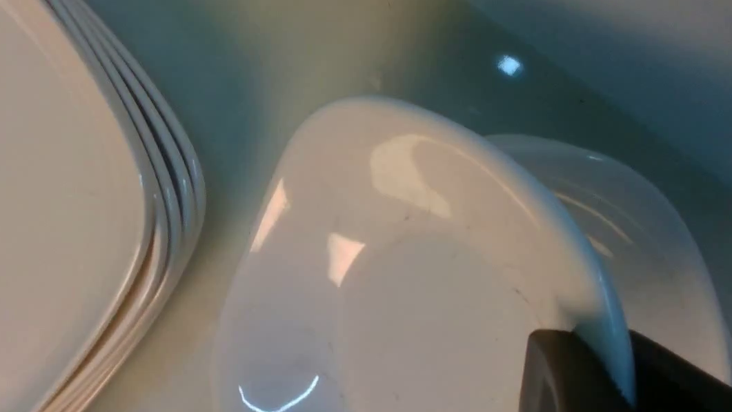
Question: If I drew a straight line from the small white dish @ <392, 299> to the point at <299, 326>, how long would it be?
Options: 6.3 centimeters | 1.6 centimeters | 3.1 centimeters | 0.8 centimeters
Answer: 3.1 centimeters

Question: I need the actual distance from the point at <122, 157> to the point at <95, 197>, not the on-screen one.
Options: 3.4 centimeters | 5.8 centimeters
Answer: 3.4 centimeters

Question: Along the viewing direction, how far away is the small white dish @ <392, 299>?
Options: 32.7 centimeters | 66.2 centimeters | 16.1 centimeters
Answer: 16.1 centimeters

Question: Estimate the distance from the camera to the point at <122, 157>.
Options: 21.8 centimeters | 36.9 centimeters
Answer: 21.8 centimeters

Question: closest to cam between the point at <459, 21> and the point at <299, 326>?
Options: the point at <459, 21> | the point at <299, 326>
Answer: the point at <299, 326>

